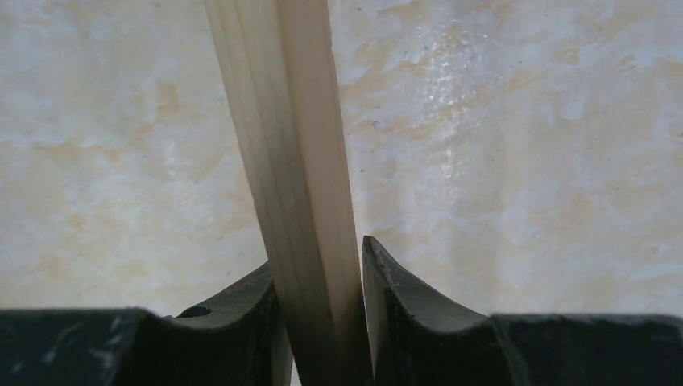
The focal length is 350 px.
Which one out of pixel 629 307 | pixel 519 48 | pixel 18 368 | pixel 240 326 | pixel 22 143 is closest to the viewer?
pixel 18 368

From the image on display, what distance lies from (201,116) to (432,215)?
148 millimetres

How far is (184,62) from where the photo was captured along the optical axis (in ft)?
0.61

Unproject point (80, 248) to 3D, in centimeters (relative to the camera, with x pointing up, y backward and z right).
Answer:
(-3.7, -23.9, -18.1)

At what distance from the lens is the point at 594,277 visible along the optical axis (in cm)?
22.7

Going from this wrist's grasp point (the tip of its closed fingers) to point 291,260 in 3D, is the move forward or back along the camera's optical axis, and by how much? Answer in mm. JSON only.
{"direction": "back", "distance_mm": 66}

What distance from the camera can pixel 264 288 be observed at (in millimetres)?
90

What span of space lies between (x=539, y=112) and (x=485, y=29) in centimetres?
5.4

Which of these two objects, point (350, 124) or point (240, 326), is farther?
point (350, 124)

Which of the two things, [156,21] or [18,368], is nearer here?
[18,368]

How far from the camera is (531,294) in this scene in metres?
0.23

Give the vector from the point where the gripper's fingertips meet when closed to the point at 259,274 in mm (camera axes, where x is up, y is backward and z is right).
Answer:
(-2, 48, -20)

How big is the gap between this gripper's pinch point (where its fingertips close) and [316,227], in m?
0.07

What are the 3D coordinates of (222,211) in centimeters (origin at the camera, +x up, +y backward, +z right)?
(-1.0, -22.1, -7.6)

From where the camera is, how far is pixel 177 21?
17.7 cm

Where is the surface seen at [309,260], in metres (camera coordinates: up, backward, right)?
(-0.015, -0.082, -0.007)

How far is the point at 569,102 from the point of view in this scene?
184 millimetres

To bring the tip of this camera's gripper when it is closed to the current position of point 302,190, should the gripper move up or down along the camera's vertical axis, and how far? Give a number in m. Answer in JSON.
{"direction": "up", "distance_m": 0.021}

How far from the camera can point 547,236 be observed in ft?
0.71

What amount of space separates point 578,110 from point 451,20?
0.279 feet

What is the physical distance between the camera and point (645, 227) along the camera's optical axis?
0.21 metres

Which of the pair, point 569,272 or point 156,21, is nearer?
point 156,21

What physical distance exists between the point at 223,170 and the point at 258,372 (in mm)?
158

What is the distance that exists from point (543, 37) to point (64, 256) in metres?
0.33

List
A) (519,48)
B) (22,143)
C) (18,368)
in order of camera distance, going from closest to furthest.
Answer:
(18,368), (519,48), (22,143)

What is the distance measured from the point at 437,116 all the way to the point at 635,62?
10.0cm

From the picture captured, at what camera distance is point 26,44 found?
185 millimetres
